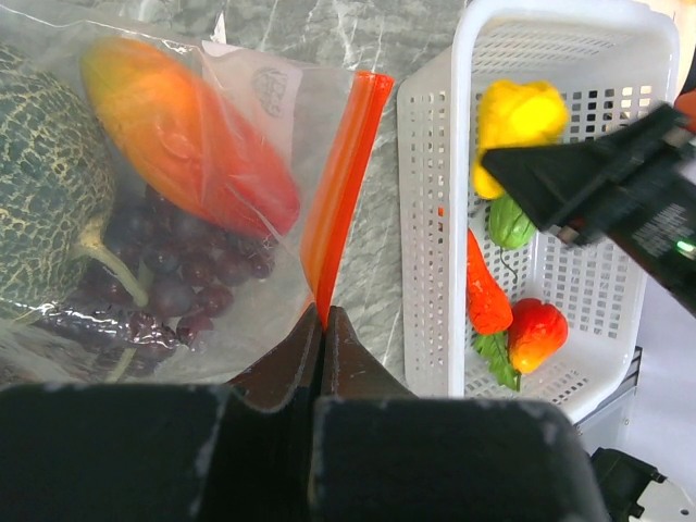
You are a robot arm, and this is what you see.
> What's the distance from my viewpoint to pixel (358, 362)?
93 mm
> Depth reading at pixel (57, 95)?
233 mm
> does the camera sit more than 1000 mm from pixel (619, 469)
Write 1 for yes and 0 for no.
0
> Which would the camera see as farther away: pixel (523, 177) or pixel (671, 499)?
pixel (671, 499)
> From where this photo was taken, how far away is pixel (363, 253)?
357 mm
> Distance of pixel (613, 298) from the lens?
436 mm
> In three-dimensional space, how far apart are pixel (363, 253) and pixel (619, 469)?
402 mm
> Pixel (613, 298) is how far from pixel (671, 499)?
218 mm
